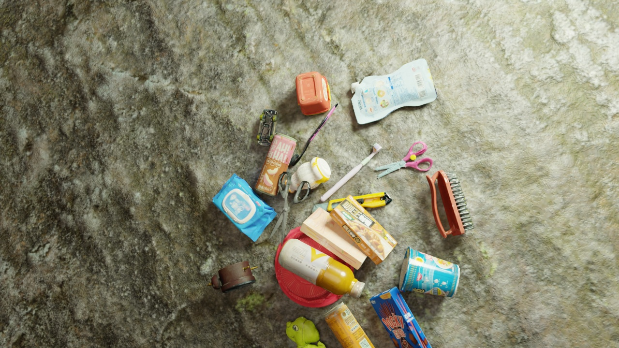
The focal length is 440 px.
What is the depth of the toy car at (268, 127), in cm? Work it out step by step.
Edge pixels: (269, 109), (263, 146)
True span parallel to the image plane ~ 9.2 cm
Span in the image = sqrt((269 - 263)**2 + (146 - 109)**2) = 37 px
Distance = focal length * true span / span in the image = 440 * 9.2 / 37 = 109.4 cm
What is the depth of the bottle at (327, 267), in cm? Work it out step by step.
Edge pixels: (281, 248), (362, 291)
True span parallel to the image plane ~ 19.5 cm
Span in the image = sqrt((362 - 281)**2 + (291 - 248)**2) = 92 px
Distance = focal length * true span / span in the image = 440 * 19.5 / 92 = 93.3 cm
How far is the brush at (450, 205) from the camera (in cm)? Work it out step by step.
Edge pixels: (438, 170), (458, 235)
True span parallel to the image plane ~ 14.7 cm
Span in the image = sqrt((458 - 438)**2 + (235 - 170)**2) = 68 px
Distance = focal length * true span / span in the image = 440 * 14.7 / 68 = 95.1 cm
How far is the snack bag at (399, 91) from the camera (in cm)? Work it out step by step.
Edge pixels: (352, 105), (432, 78)
True span parallel to the image plane ~ 19.6 cm
Span in the image = sqrt((432 - 352)**2 + (105 - 78)**2) = 84 px
Distance = focal length * true span / span in the image = 440 * 19.6 / 84 = 102.7 cm
